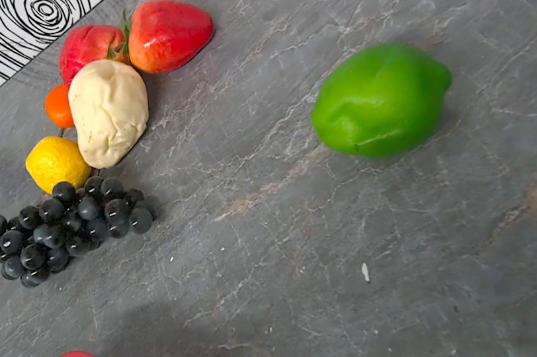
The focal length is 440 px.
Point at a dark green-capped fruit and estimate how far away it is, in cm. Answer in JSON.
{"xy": [377, 108], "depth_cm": 21.1}
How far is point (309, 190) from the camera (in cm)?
27.1
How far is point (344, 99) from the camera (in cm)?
22.0
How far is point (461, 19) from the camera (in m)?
0.25
